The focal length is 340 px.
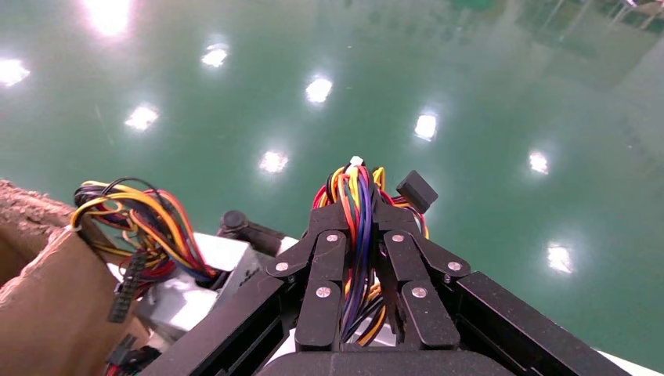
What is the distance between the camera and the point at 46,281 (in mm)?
254

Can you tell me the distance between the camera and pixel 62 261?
265 mm

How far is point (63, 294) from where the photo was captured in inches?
10.60

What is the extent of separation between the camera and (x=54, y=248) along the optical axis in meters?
0.260

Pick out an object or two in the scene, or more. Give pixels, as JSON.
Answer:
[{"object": "wires", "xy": [356, 188]}]

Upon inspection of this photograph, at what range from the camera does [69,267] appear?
0.272 meters

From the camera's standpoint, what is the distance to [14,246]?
0.305 meters
